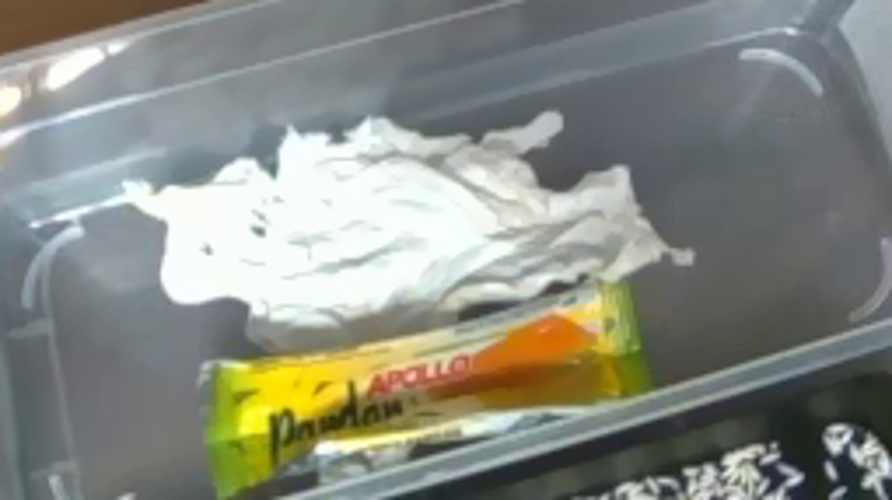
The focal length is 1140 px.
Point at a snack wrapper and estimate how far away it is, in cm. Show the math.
Position in the image: (306, 410)
Edge pixels: (209, 432), (638, 331)
Size in the image = sqrt((638 - 209)**2 + (432 - 331)**2) = 441 px
True size ~ 13.3 cm
Depth = focal length * true size / size in the image = 1140 * 13.3 / 441 = 34.4 cm
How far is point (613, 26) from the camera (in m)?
0.375
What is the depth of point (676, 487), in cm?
35.2
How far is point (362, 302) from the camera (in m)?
0.357
